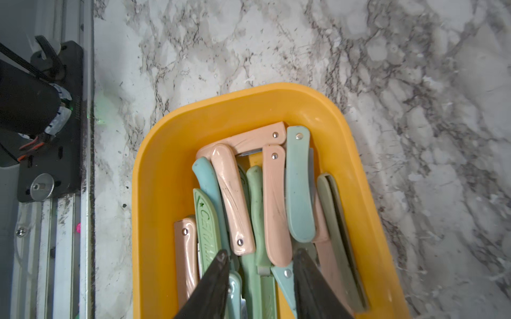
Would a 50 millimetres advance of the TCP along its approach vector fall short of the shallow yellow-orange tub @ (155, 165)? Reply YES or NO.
YES
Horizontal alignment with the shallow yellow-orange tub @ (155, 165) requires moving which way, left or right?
left
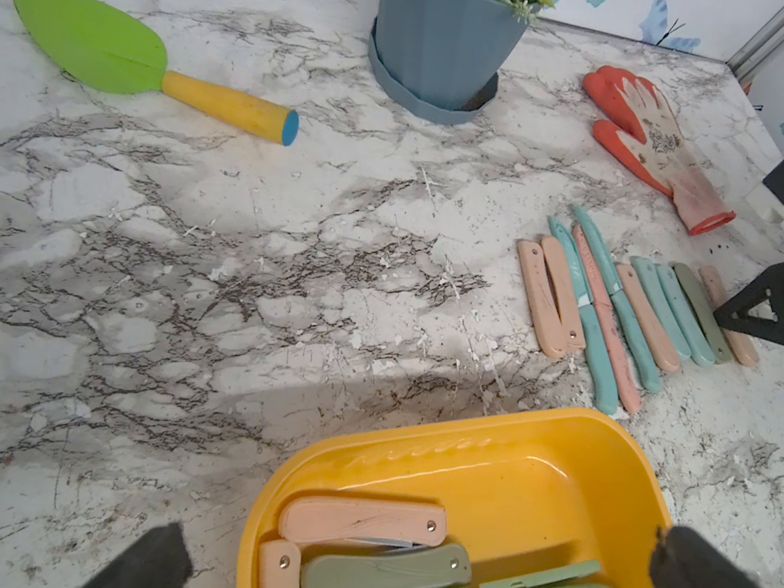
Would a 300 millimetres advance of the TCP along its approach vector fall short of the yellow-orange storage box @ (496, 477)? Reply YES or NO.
NO
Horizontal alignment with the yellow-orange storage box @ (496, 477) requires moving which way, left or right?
right
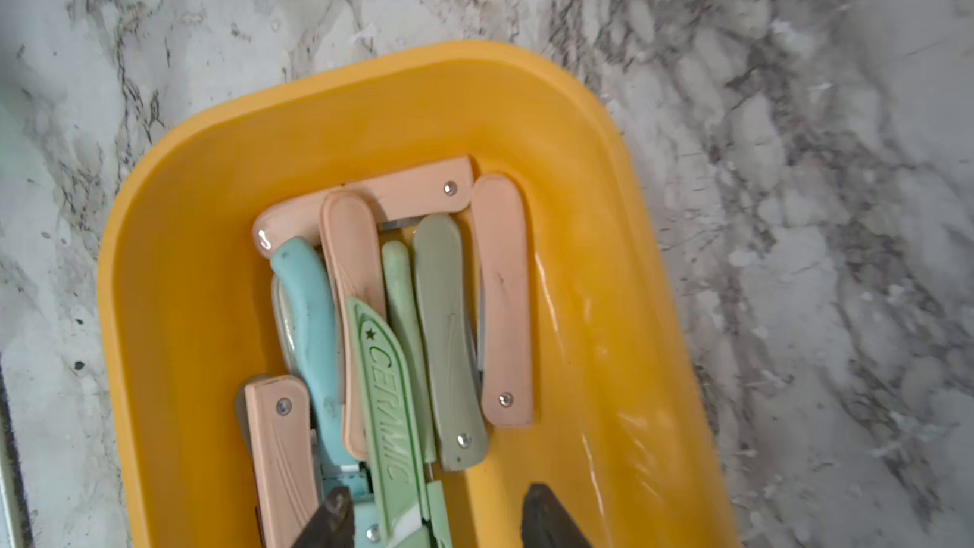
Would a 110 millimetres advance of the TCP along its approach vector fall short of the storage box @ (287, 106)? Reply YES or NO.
NO
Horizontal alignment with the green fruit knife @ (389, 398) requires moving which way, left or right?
left
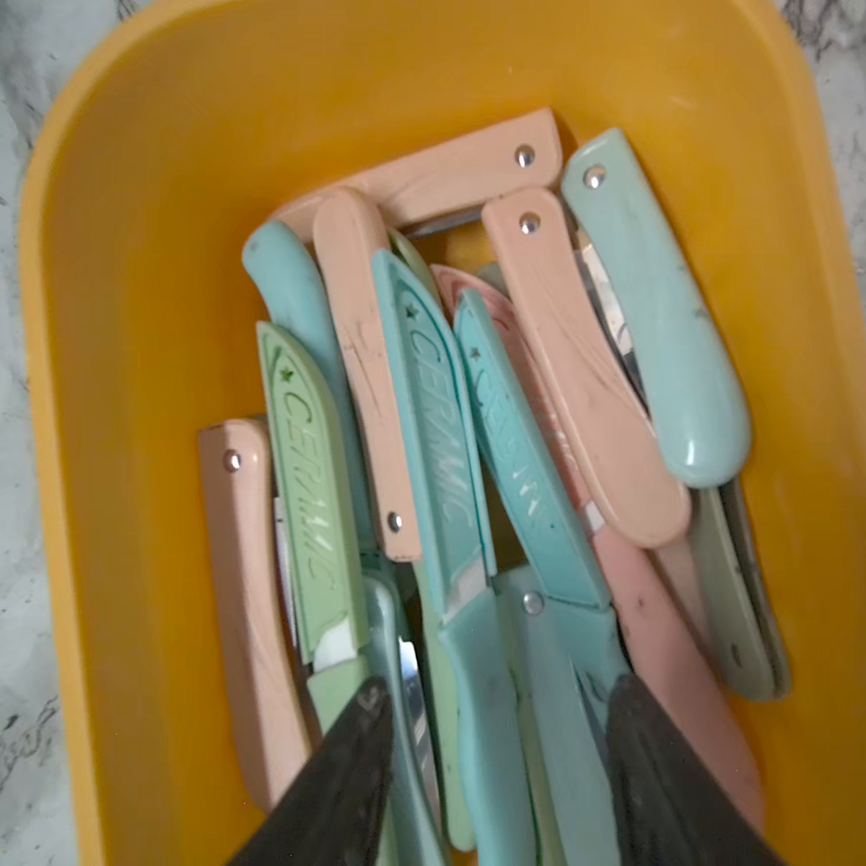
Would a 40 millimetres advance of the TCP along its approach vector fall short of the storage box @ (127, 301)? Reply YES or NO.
YES
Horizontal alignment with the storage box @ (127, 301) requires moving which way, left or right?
left
